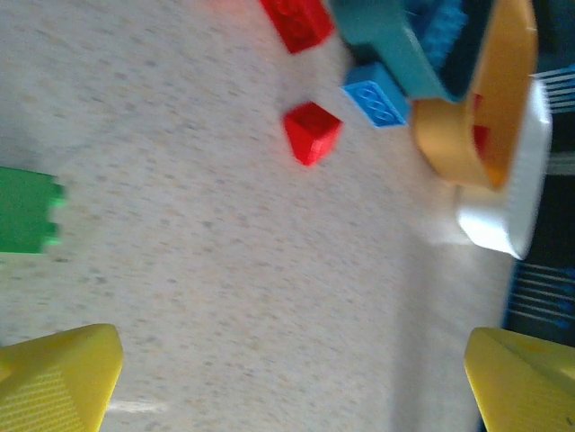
Consider two statements: the blue studded plastic brick at pixel <370, 85> is to the right of the green lego at pixel <29, 193>, and the blue studded plastic brick at pixel <370, 85> is to the left of the green lego at pixel <29, 193>. Which statement fails, the second claim or the first claim?
the second claim
Assuming they are the same real size, which would fill more of this camera's frame, the green lego at pixel <29, 193> or the blue studded plastic brick at pixel <370, 85>?
the green lego
If the image were rotated 180 degrees, which side of the green lego at pixel <29, 193> would the blue studded plastic brick at pixel <370, 85> be on, right or left?
left
